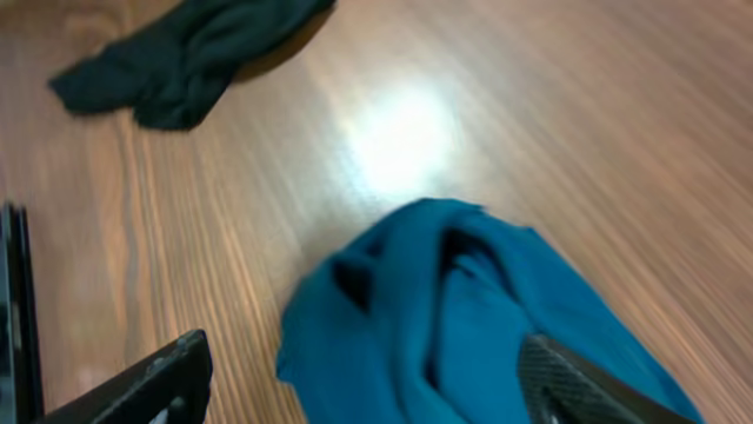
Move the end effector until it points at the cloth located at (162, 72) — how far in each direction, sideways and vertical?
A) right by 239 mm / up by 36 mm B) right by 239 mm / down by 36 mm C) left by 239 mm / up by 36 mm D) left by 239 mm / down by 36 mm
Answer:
C
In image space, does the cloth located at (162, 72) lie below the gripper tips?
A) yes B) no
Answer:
B
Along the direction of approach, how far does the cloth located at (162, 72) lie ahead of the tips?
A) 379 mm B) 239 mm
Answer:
A
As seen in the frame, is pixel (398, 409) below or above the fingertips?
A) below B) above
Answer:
A
